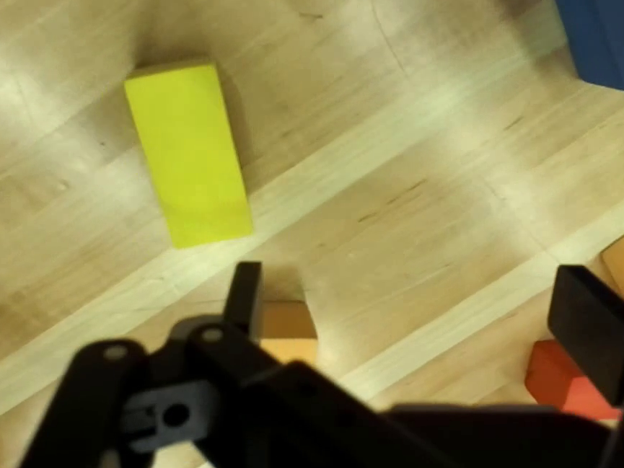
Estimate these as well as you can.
Is the 2 cm opening of the gripper wide enough for the yellow block @ (174,92)?
[A] Yes [B] No
[B] No
Horizontally in the image, is the orange block @ (562,389) on the left or the right of the yellow block @ (174,92)?
[A] left [B] right
[B] right
Pick down or up: on screen, which way is the orange block @ (562,389) from the yellow block @ (174,92)?
[A] up [B] down
[B] down
camera-relative depth of the yellow block @ (174,92) versus the orange block @ (562,389): farther or closer?
[A] farther [B] closer
[B] closer
